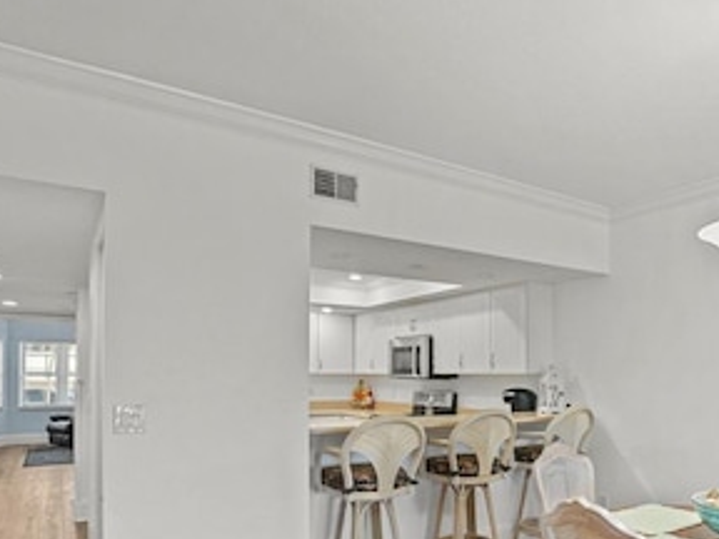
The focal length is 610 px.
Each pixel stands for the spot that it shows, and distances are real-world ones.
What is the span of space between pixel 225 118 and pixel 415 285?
3333 mm

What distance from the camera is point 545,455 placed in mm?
2749

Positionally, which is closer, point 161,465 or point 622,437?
point 161,465

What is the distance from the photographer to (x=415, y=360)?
634 cm

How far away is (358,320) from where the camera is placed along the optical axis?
746cm

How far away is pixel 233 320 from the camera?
3037 mm

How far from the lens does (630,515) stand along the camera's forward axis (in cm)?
231

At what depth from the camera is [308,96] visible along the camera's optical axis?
2966 mm

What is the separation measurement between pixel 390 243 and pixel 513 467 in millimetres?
1789

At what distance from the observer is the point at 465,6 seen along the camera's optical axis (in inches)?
88.5

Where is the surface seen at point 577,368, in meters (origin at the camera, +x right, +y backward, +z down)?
(1.78, -4.67, 0.81)

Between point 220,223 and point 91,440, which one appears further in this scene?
point 91,440

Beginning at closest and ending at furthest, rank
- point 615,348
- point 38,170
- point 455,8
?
point 455,8, point 38,170, point 615,348

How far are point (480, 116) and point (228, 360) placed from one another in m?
1.70

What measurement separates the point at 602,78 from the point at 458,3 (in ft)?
2.71

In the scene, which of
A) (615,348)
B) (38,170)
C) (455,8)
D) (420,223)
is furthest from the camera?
(615,348)

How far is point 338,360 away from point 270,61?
199 inches

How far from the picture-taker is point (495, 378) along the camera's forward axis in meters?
5.74

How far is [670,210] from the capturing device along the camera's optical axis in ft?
13.5

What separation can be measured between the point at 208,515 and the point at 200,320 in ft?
2.99

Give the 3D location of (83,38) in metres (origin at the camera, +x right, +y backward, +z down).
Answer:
(-0.98, -2.60, -0.81)

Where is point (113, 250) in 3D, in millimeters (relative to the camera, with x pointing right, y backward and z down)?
(-1025, -2861, -44)

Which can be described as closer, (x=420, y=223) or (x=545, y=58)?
(x=545, y=58)
